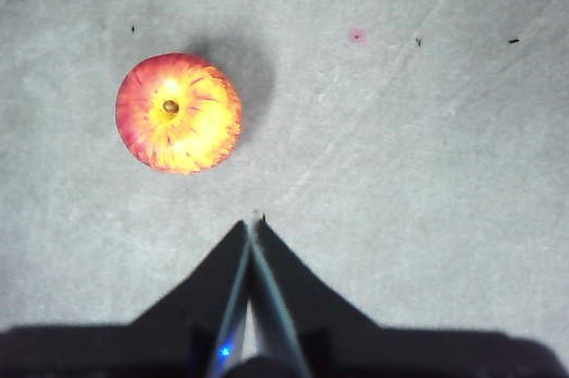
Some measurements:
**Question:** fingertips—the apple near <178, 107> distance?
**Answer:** 16.2cm

